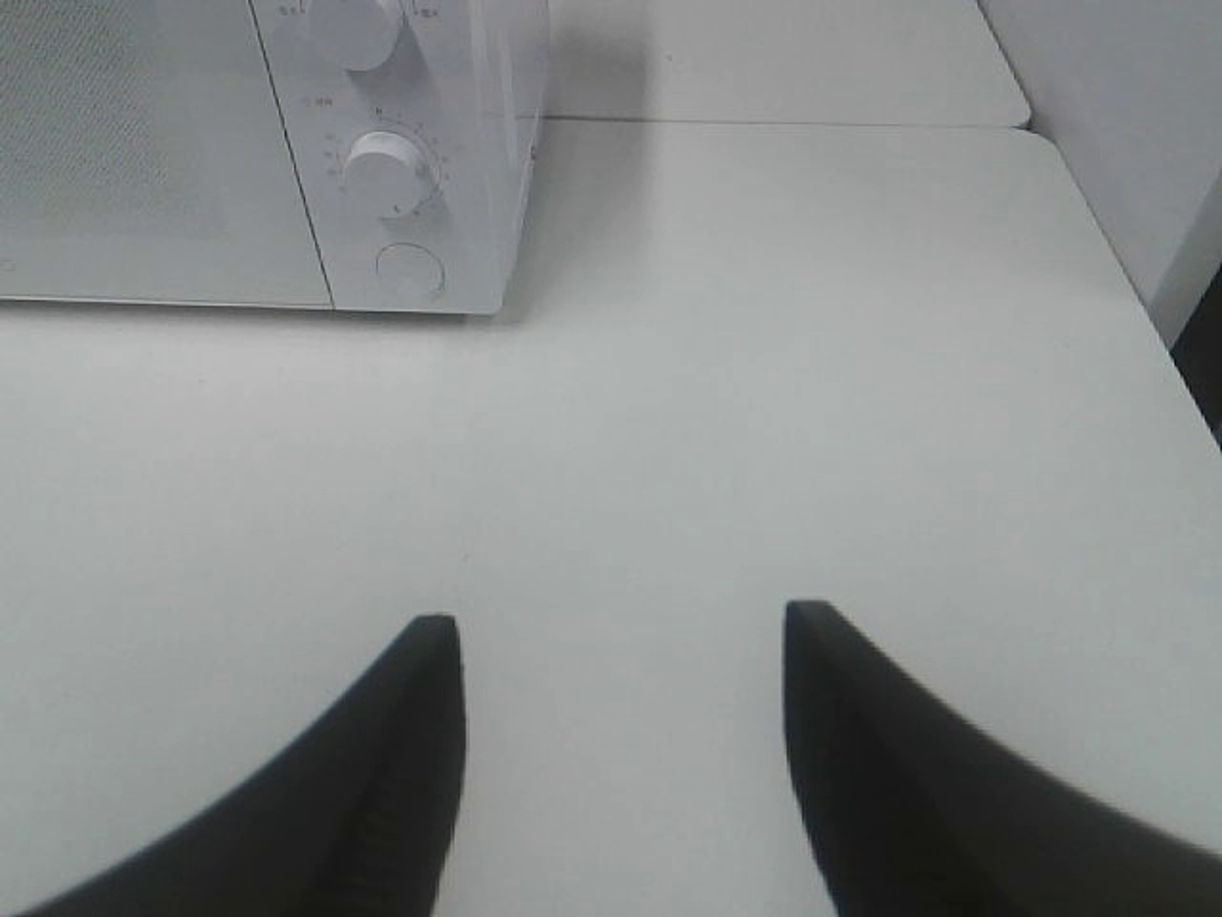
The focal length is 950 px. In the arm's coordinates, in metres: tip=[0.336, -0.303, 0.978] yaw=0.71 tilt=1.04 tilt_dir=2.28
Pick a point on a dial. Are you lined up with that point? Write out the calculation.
Dial: pixel (354, 33)
Spot straight below the gripper: below the image
Offset right in the image ≈ -0.100 m
Offset up in the image ≈ 0.321 m
Image right, in the arm's axes = (cos(yaw), sin(yaw)) = (cos(0.71), sin(0.71)) = (0.758, 0.652)
Image up, in the arm's axes = (-sin(yaw), cos(yaw)) = (-0.652, 0.758)
Move = offset right × image right + offset up × image up = -0.100 × (0.758, 0.652) + 0.321 × (-0.652, 0.758) = (-0.285, 0.178) m
Goal = tip + move = (0.336, -0.303) + (-0.285, 0.178) = (0.051, -0.125) m
Length of the move = √((-0.285)² + 0.178²) = 0.336 m
Lined up (within 0.02 m)? 0.336 ≥ 0.02, so no
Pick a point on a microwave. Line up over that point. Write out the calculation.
Microwave: pixel (281, 153)
Spot straight below the gripper: below the image
Offset right in the image ≈ -0.148 m
Offset up in the image ≈ 0.332 m
Image right, in the arm's axes = (cos(yaw), sin(yaw)) = (cos(0.71), sin(0.71)) = (0.758, 0.652)
Image up, in the arm's axes = (-sin(yaw), cos(yaw)) = (-0.652, 0.758)
Move = offset right × image right + offset up × image up = -0.148 × (0.758, 0.652) + 0.332 × (-0.652, 0.758) = (-0.329, 0.155) m
Goal = tip + move = (0.336, -0.303) + (-0.329, 0.155) = (0.007, -0.148) m
Length of the move = √((-0.329)² + 0.155²) = 0.364 m
Lined up before the move (within 0.02 m)? 0.364 ≥ 0.02, so no
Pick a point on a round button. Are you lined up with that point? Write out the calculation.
Round button: pixel (409, 268)
Spot straight below the gripper: below the image
Offset right in the image ≈ -0.098 m
Offset up in the image ≈ 0.325 m
Image right, in the arm's axes = (cos(yaw), sin(yaw)) = (cos(0.71), sin(0.71)) = (0.758, 0.652)
Image up, in the arm's axes = (-sin(yaw), cos(yaw)) = (-0.652, 0.758)
Move = offset right × image right + offset up × image up = -0.098 × (0.758, 0.652) + 0.325 × (-0.652, 0.758) = (-0.286, 0.182) m
Goal = tip + move = (0.336, -0.303) + (-0.286, 0.182) = (0.050, -0.121) m
Length of the move = √((-0.286)² + 0.182²) = 0.339 m
Lined up (within 0.02 m)? 0.339 ≥ 0.02, so no
